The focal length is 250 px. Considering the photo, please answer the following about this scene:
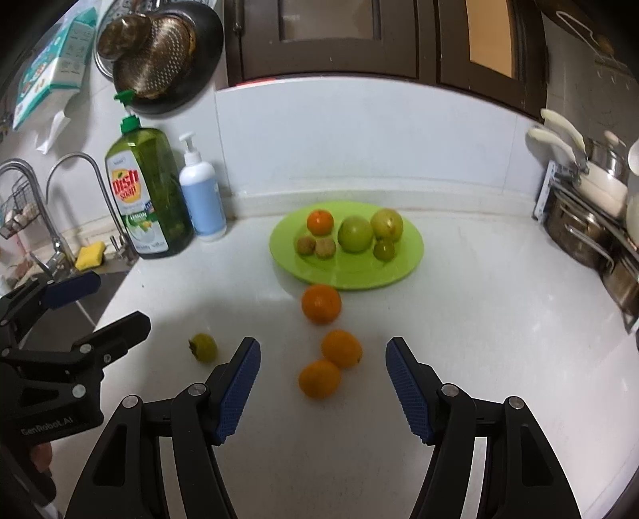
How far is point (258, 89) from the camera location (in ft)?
1.010

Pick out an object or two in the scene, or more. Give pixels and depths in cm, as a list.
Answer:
- green dish-soap bottle (148, 200): 29.1 cm
- white pump dispenser (202, 200): 33.8 cm
- round lime-green plastic plate (399, 272): 29.0 cm
- smaller green fruit (384, 250): 31.5 cm

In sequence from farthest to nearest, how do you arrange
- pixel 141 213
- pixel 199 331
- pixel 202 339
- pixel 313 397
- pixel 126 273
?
pixel 126 273 → pixel 141 213 → pixel 199 331 → pixel 202 339 → pixel 313 397

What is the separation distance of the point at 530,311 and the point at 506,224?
0.264 meters

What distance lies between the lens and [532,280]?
11.44 inches

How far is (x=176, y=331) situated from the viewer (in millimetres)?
249

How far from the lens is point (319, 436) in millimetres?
168

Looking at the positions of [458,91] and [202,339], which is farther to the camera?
[458,91]

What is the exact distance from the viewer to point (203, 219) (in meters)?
0.359

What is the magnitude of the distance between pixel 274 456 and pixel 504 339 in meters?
0.267

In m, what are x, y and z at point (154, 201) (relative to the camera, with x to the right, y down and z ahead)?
(-0.254, -0.110, 0.298)

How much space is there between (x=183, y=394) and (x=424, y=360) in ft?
0.698

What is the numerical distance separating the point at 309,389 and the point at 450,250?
11.86 inches

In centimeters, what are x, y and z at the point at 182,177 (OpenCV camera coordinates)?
(-21.4, -14.9, 31.3)

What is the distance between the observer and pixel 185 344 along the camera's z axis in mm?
237

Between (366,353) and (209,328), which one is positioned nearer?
(366,353)

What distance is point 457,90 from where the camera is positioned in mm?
345

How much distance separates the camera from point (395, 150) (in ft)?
1.276
